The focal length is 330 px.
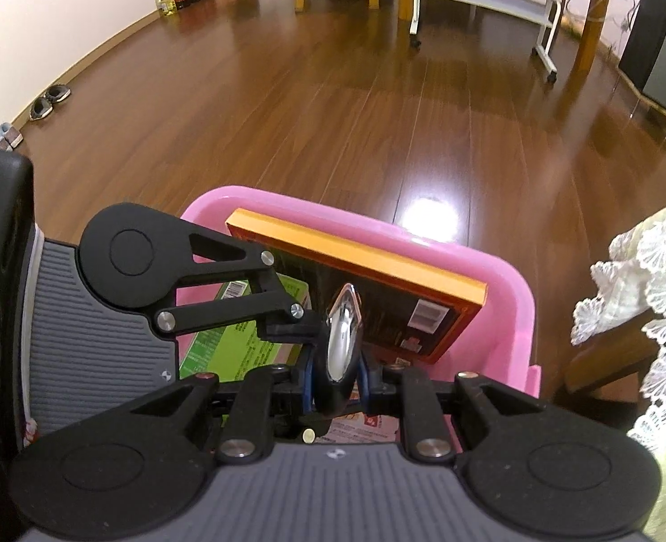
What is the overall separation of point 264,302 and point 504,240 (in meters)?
0.567

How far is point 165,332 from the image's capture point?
10.9 cm

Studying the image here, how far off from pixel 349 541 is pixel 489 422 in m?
0.043

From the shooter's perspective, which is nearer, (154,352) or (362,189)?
(154,352)

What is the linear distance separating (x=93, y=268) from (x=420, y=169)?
2.225ft

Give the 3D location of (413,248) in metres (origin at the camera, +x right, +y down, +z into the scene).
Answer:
(0.048, -0.014, 0.197)

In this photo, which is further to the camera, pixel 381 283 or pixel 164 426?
pixel 381 283

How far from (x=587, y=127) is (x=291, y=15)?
140.7 centimetres

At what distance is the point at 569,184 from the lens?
2.133 feet

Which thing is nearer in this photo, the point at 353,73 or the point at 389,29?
the point at 353,73

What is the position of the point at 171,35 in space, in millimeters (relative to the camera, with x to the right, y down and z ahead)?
(-923, -1337, 1380)

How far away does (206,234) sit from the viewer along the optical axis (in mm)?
130

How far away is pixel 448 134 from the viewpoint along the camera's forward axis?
2.421 ft

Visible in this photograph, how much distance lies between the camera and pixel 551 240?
0.571 m

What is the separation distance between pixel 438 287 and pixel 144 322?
5.95 inches

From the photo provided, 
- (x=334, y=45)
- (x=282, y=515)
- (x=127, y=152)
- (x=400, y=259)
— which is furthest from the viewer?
(x=334, y=45)

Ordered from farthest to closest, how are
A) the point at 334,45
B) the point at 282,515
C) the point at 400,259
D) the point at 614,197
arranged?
the point at 334,45 → the point at 614,197 → the point at 400,259 → the point at 282,515

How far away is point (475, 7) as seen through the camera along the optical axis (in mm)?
1421

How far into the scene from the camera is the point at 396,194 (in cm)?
64.0

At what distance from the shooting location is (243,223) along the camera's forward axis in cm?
20.8

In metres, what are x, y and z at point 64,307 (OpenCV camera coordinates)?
(-0.088, 0.012, 0.083)

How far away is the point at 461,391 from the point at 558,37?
7.544 feet

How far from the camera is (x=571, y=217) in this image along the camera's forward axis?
0.600 m
